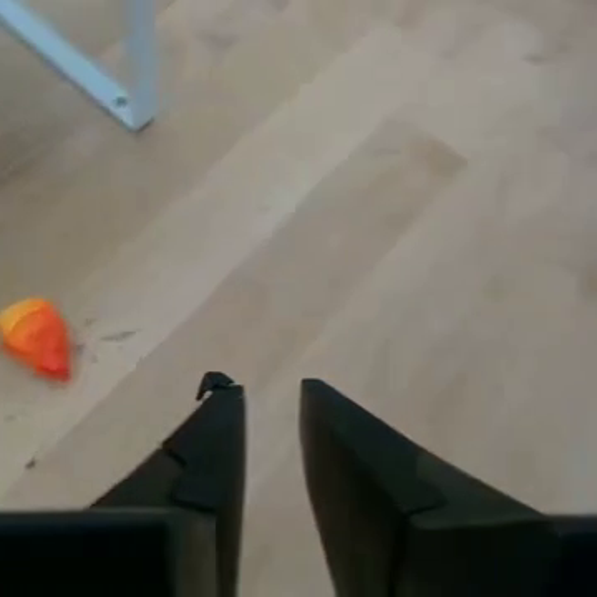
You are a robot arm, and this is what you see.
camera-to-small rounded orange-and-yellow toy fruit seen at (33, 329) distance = 21 cm
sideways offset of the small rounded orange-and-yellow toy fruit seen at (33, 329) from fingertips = Left: 8 cm
